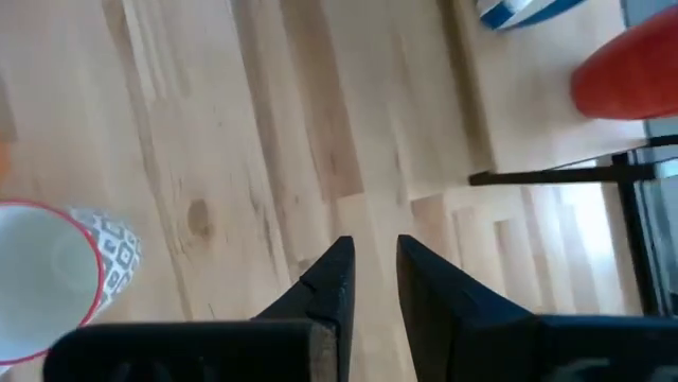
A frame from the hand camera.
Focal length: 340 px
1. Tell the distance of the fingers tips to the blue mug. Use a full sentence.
The gap from the gripper tips to the blue mug is around 241 mm.
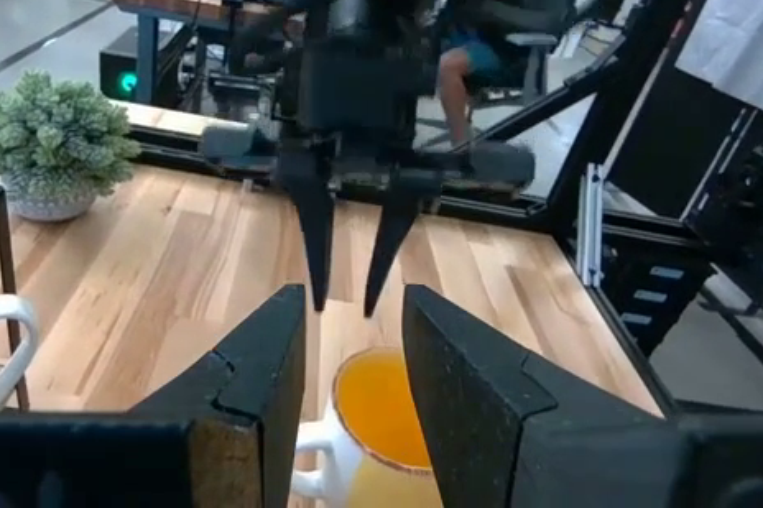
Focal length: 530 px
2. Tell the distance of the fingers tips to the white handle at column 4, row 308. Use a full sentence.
The gap from the gripper tips to the white handle at column 4, row 308 is around 222 mm.
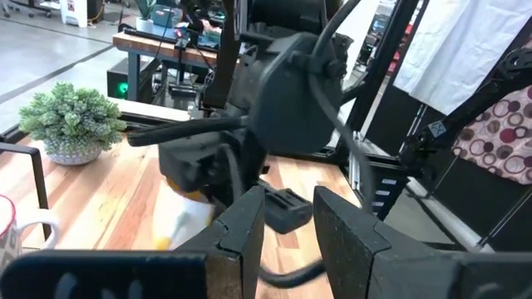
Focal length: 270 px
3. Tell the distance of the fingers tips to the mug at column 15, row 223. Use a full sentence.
The gap from the gripper tips to the mug at column 15, row 223 is around 248 mm.
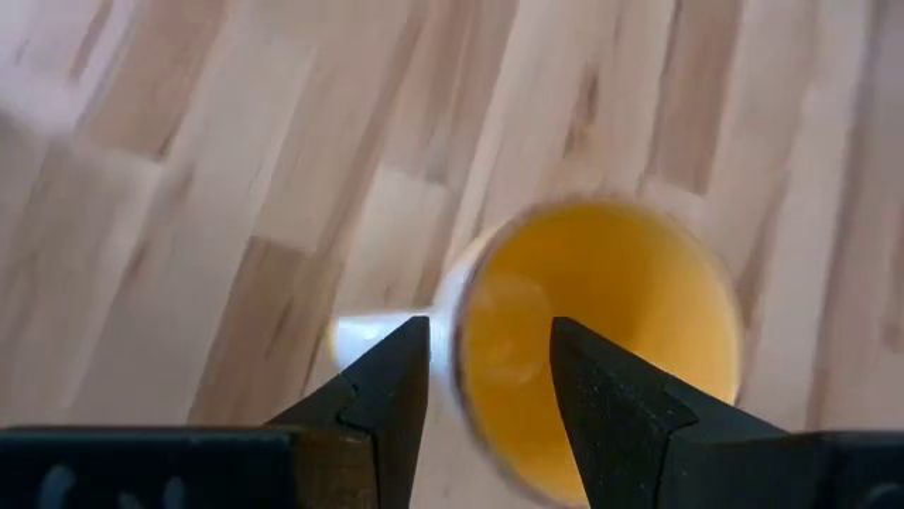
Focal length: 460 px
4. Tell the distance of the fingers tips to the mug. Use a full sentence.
The gap from the gripper tips to the mug is around 62 mm.
